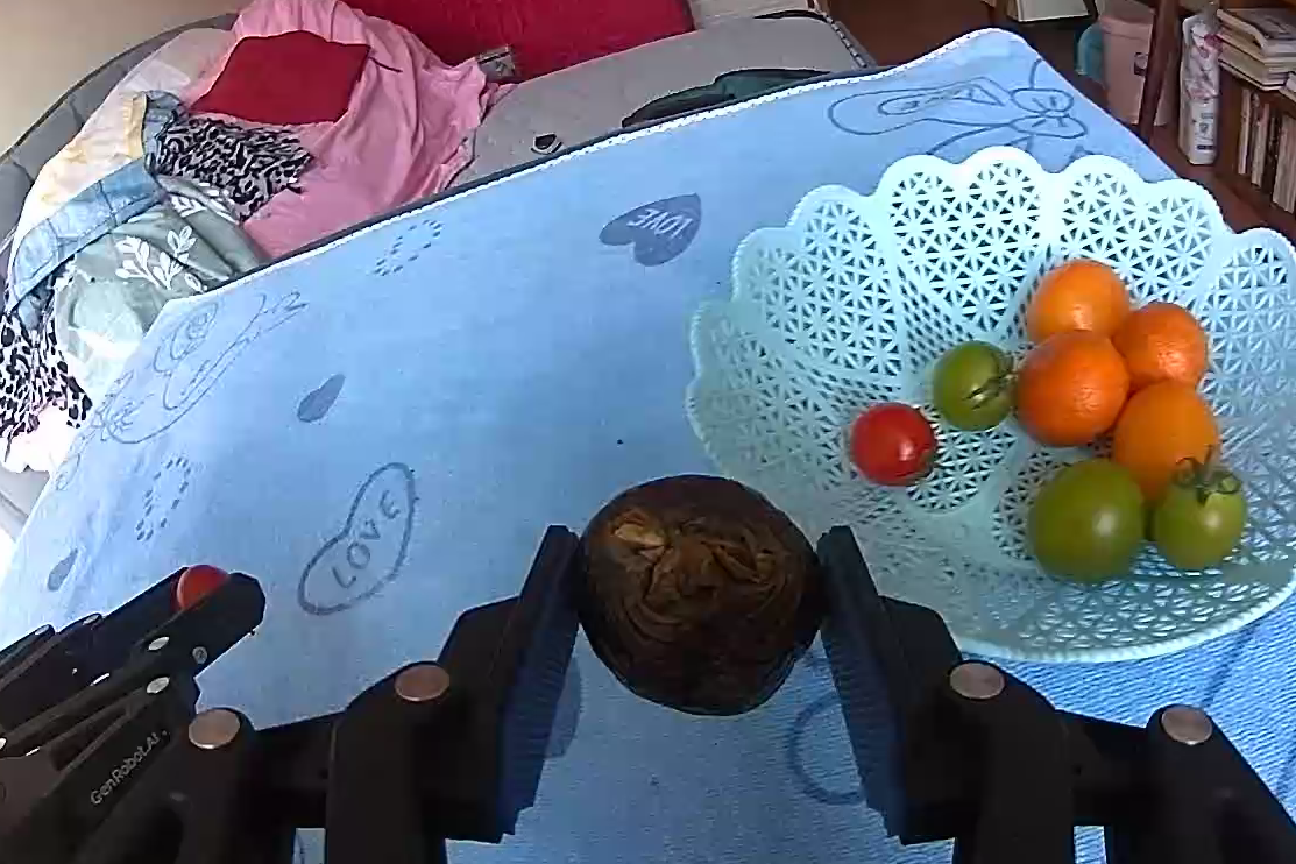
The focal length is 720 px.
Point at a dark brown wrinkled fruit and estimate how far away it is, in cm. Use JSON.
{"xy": [698, 611], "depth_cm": 10.3}
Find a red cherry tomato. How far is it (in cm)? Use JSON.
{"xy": [891, 438], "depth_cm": 21.5}
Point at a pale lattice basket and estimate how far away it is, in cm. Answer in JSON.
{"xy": [840, 317], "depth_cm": 26.5}
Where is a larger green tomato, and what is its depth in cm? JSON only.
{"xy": [1085, 528], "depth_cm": 16.6}
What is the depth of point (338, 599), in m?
0.265
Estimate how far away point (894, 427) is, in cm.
21.6
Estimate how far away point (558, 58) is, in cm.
289.4
